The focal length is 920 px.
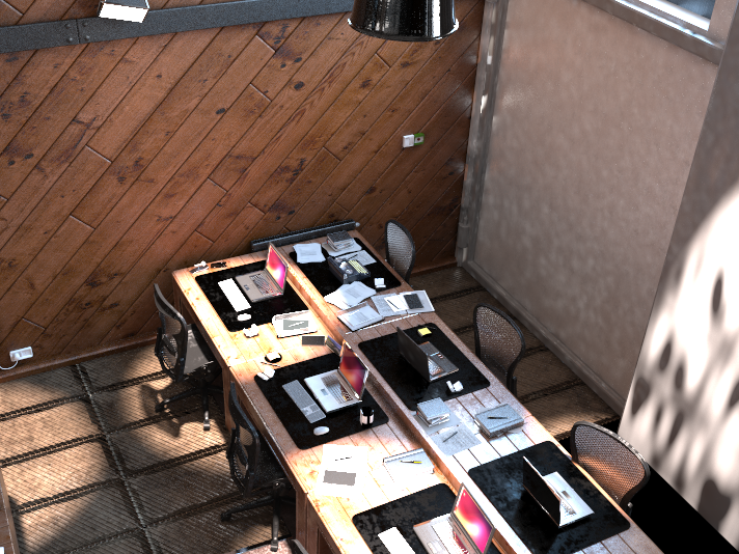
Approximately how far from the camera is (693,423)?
6.40 metres

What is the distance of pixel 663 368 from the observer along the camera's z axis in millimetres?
6558

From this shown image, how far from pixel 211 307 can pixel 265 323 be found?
0.48 m

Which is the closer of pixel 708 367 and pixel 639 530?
pixel 639 530

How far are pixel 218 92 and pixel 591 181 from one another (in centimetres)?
301

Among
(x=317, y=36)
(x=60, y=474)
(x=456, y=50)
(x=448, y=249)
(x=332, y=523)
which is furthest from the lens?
(x=448, y=249)

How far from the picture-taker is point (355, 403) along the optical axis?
6.38 metres

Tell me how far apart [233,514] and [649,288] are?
139 inches

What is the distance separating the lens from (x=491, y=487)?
583cm

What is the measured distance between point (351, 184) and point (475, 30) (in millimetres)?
1706

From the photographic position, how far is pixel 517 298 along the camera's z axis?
867 cm

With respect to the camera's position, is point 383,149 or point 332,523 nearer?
point 332,523

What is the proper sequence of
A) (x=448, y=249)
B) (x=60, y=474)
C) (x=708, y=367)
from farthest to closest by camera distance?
(x=448, y=249) > (x=60, y=474) > (x=708, y=367)

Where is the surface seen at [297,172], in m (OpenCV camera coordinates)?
(-0.62, -0.89, 7.93)

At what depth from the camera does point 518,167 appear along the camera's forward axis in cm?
819

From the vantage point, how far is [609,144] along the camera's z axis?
7052 millimetres

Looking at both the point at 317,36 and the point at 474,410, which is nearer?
the point at 474,410

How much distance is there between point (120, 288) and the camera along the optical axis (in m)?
7.70

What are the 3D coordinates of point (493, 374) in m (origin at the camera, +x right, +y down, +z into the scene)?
(0.97, 0.76, 7.20)

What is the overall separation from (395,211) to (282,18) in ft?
7.48

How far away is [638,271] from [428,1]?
4.10 meters

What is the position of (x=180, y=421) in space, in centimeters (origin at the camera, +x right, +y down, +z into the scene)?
(-150, 115, 727)

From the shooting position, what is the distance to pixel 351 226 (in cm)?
841
